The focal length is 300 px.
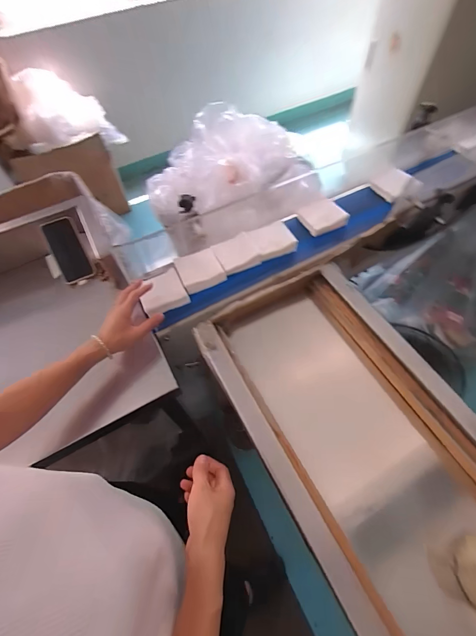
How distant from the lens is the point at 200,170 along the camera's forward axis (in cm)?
109.7

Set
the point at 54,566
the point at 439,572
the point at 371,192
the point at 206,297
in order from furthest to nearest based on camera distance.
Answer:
the point at 371,192, the point at 206,297, the point at 439,572, the point at 54,566

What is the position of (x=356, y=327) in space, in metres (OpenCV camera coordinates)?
(0.223, 0.017, 0.566)

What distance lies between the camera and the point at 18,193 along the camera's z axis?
116.1 cm

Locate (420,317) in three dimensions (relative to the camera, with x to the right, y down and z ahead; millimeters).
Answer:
(851, -3, 1397)

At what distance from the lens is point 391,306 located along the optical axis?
1431mm

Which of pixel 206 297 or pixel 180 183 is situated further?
pixel 180 183

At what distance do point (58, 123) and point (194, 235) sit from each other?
5.312 ft

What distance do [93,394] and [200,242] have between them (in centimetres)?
42.5

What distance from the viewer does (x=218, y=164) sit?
1026 millimetres

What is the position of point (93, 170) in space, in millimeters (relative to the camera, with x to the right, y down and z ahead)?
(-855, -870, 1774)

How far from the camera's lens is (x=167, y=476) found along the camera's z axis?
869 millimetres

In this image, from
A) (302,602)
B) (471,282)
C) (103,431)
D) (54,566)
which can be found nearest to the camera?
(54,566)

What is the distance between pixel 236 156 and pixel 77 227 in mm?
638

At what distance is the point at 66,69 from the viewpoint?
1803 mm

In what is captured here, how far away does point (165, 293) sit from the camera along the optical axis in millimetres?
679

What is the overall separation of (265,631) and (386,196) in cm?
156.3

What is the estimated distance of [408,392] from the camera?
505 mm

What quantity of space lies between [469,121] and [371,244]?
0.54 metres

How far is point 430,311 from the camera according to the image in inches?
54.78

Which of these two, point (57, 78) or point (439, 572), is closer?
point (439, 572)

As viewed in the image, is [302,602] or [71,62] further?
[71,62]

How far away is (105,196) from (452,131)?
1.81 meters
